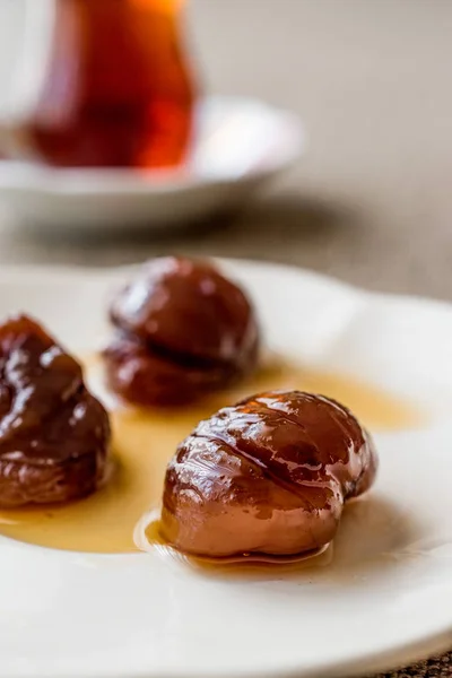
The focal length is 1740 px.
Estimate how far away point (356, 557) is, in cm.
24.1
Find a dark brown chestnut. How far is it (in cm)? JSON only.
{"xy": [267, 477], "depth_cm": 24.0}
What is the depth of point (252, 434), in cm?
24.4
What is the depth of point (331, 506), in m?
0.242
